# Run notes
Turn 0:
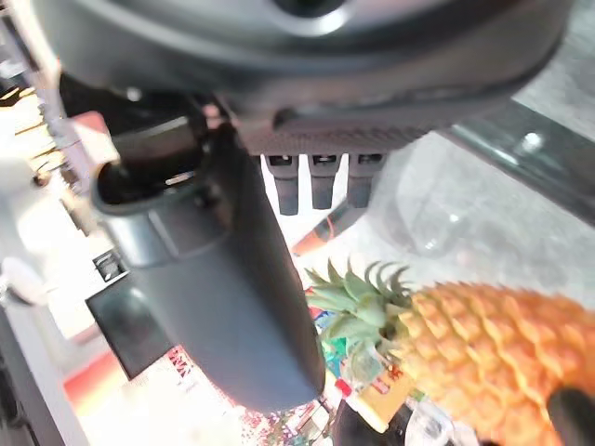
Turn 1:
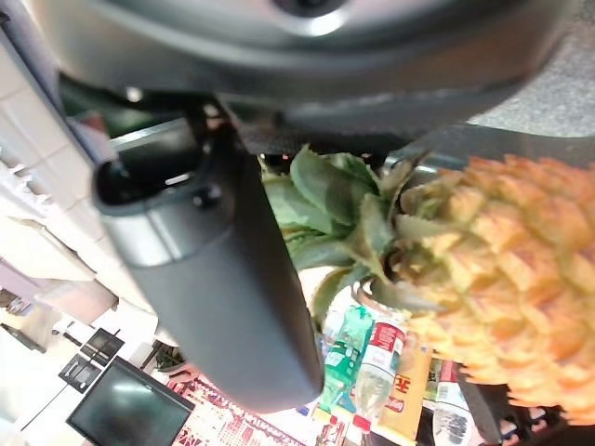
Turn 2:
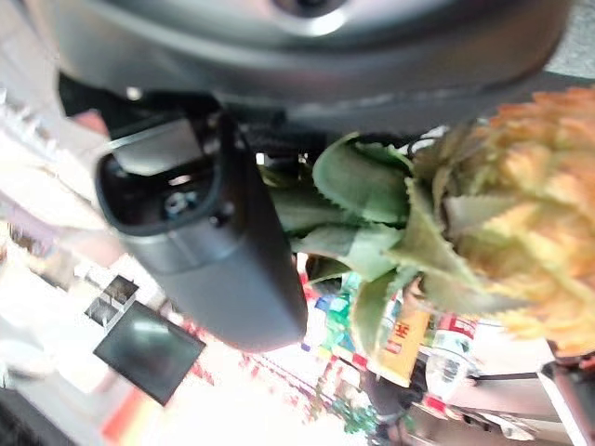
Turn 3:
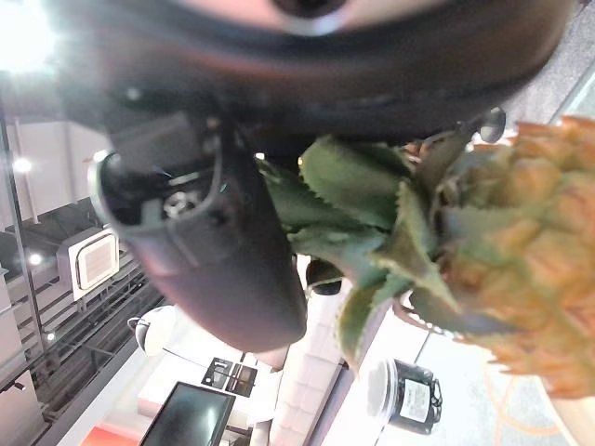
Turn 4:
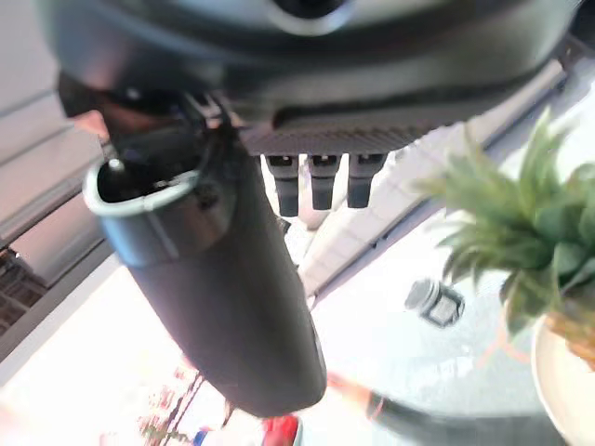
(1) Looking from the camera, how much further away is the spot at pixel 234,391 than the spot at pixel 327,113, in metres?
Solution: 0.023m
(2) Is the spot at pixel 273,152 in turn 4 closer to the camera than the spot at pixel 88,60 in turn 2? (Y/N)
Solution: N
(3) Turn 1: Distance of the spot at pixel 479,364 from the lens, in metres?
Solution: 0.116m
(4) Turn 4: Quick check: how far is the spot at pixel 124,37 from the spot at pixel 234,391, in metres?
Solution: 0.084m
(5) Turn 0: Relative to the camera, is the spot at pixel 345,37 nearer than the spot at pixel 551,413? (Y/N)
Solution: Y
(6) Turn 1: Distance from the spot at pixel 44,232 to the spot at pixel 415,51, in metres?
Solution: 1.441m
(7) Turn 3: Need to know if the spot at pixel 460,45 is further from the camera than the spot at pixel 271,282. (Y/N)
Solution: N
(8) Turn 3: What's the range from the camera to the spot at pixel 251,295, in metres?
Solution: 0.061m
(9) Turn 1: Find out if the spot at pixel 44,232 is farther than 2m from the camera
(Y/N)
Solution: N
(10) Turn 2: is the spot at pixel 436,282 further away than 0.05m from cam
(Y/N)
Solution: Y
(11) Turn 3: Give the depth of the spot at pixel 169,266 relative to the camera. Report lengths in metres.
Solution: 0.051m
